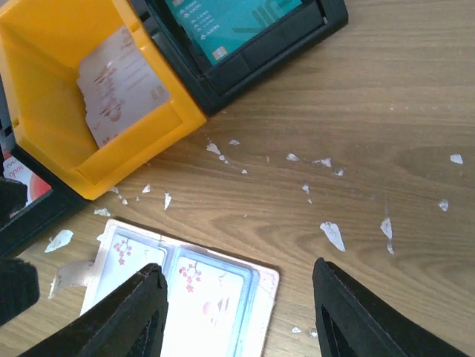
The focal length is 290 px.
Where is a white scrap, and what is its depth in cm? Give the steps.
Pixel: (330, 228)
Edges: (325, 222), (345, 249)
Span in pixels = sqrt((345 - 325)^2 + (249 - 222)^2) = 34 px
Physical span: about 2.2 cm
Depth = focal length * physical span / span in pixels = 290 * 2.2 / 34 = 18.8 cm
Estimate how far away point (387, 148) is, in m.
0.198
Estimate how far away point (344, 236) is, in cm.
19.6
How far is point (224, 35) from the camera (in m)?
0.240
